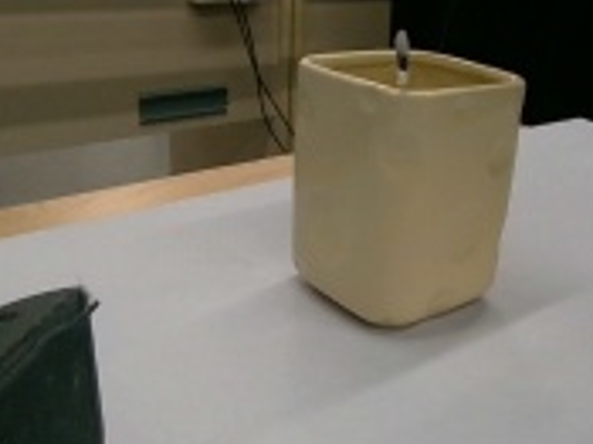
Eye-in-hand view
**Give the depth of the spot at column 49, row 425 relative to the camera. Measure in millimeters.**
Approx. 82 millimeters

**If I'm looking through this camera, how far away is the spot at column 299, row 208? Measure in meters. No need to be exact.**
Approx. 0.35 meters

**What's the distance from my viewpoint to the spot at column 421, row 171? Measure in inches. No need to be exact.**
Approx. 12 inches

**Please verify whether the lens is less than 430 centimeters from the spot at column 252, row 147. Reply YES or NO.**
YES

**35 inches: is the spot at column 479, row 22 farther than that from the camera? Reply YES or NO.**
YES

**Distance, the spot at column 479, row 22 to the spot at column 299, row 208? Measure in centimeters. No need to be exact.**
Approx. 117 centimeters

